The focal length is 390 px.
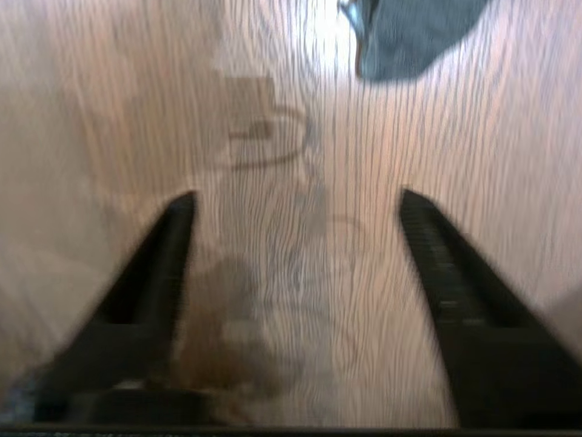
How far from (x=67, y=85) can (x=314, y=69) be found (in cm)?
23.5

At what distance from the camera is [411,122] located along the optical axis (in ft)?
1.258

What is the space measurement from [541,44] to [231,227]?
0.339 meters

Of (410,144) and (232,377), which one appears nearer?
(410,144)

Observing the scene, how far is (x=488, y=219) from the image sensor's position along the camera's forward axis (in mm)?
432

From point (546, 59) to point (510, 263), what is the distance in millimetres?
216

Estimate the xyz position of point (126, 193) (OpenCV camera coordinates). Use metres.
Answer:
(-0.177, -0.028, 0.409)

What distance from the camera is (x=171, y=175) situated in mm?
400

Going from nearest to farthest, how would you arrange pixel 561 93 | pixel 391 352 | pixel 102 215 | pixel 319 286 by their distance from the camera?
1. pixel 561 93
2. pixel 102 215
3. pixel 319 286
4. pixel 391 352

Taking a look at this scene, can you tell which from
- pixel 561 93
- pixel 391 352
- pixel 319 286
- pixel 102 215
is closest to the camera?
pixel 561 93

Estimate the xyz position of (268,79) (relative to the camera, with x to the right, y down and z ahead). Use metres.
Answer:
(-0.022, -0.130, 0.362)

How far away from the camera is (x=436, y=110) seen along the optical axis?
1.245ft

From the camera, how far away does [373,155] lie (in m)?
0.397

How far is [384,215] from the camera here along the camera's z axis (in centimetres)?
42.6

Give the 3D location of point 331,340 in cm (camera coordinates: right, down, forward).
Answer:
(5.0, 15.4, 50.2)

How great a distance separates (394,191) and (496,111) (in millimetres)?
120

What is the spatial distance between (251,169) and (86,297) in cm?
26.6

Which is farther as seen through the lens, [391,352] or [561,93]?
[391,352]

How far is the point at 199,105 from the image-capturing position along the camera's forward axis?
37.1 centimetres

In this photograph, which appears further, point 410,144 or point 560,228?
point 560,228

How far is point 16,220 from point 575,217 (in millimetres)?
613

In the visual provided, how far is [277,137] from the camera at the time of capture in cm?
38.6

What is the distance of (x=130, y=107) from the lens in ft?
1.214
